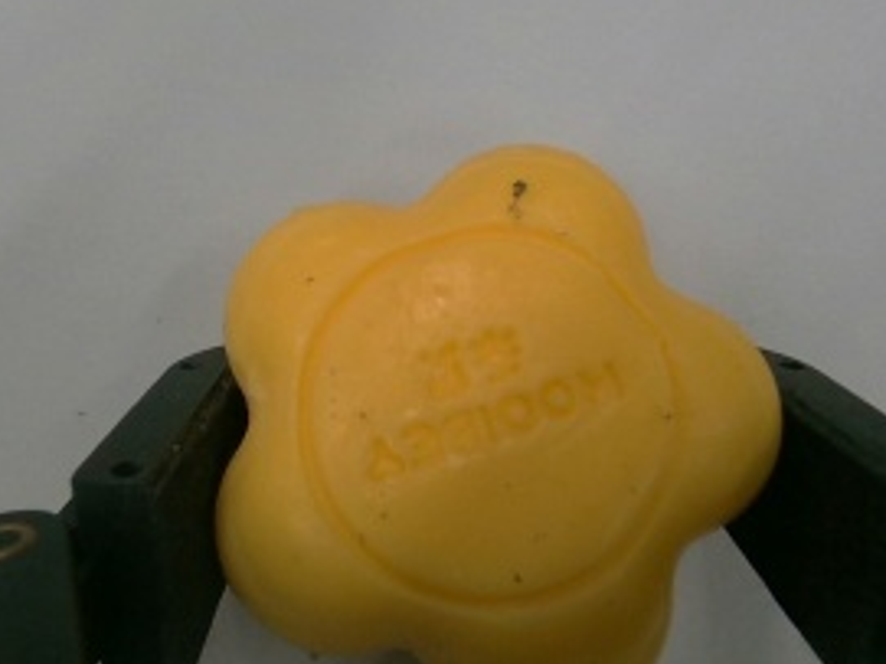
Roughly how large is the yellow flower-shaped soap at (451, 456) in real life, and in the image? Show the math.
Actual size: about 5.7 cm
Edge pixels: (331, 653), (616, 187)
Apparent size = sqrt((616 - 331)^2 + (653 - 187)^2) = 546 px
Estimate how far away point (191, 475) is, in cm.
7.3
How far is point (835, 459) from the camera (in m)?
0.072
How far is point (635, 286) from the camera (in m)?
0.073
